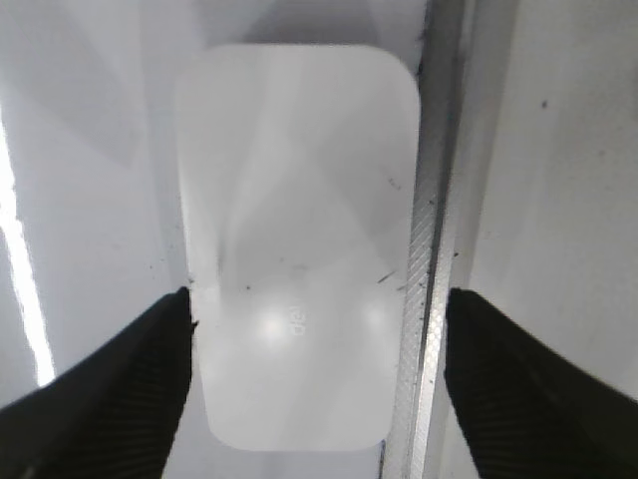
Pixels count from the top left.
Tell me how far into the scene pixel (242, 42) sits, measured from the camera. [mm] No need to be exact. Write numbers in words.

one hundred thirty-seven millimetres

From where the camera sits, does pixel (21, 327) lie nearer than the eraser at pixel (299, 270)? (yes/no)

no

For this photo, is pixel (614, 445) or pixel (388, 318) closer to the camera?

pixel (614, 445)

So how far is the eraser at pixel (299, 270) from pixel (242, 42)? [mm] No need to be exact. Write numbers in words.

sixty-five millimetres

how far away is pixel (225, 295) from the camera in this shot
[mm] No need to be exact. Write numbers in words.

one hundred thirty-eight millimetres

